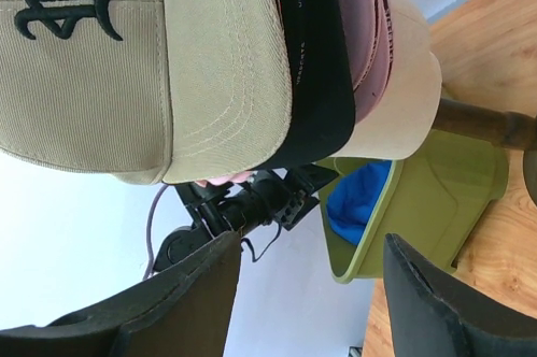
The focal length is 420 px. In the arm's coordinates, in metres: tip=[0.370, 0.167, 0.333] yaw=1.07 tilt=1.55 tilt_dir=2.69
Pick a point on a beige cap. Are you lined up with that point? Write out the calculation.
Beige cap: pixel (399, 122)
Spot straight below the gripper: right of the picture
Error right in the picture ~ -0.063 m
Error up in the picture ~ 0.154 m
Picture right, in the arm's axes = (cos(yaw), sin(yaw)) = (cos(1.07), sin(1.07)) = (0.480, 0.877)
Picture up, in the arm's axes = (-sin(yaw), cos(yaw)) = (-0.877, 0.480)
Move = error right * picture right + error up * picture up = -0.063 * (0.480, 0.877) + 0.154 * (-0.877, 0.480) = (-0.165, 0.019) m
Goal = tip + move = (0.370, 0.167) + (-0.165, 0.019) = (0.205, 0.186) m
Distance to move = sqrt((-0.165)**2 + 0.019**2) = 0.166 m
Lined up (within 0.02 m)? 0.166 >= 0.02, so no
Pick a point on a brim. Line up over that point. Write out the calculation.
Brim: pixel (229, 75)
Spot straight below the gripper: right of the picture
Error right in the picture ~ 0.008 m, ignoring height (the point only appears left of the landing spot because of the viewpoint)
Error up in the picture ~ 0.069 m
Picture right, in the arm's axes = (cos(yaw), sin(yaw)) = (cos(1.07), sin(1.07)) = (0.480, 0.877)
Picture up, in the arm's axes = (-sin(yaw), cos(yaw)) = (-0.877, 0.480)
Move = error right * picture right + error up * picture up = 0.008 * (0.480, 0.877) + 0.069 * (-0.877, 0.480) = (-0.057, 0.040) m
Goal = tip + move = (0.370, 0.167) + (-0.057, 0.040) = (0.313, 0.207) m
Distance to move = sqrt((-0.057)**2 + 0.040**2) = 0.070 m
Lined up already (within 0.02 m)? 0.070 >= 0.02, so no
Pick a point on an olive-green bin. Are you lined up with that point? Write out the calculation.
Olive-green bin: pixel (437, 191)
Spot straight below the gripper: right of the picture
Error right in the picture ~ -0.213 m
Error up in the picture ~ 0.230 m
Picture right, in the arm's axes = (cos(yaw), sin(yaw)) = (cos(1.07), sin(1.07)) = (0.480, 0.877)
Picture up, in the arm's axes = (-sin(yaw), cos(yaw)) = (-0.877, 0.480)
Move = error right * picture right + error up * picture up = -0.213 * (0.480, 0.877) + 0.230 * (-0.877, 0.480) = (-0.304, -0.076) m
Goal = tip + move = (0.370, 0.167) + (-0.304, -0.076) = (0.066, 0.091) m
Distance to move = sqrt((-0.304)**2 + (-0.076)**2) = 0.313 m
Lined up (within 0.02 m)? 0.313 >= 0.02, so no
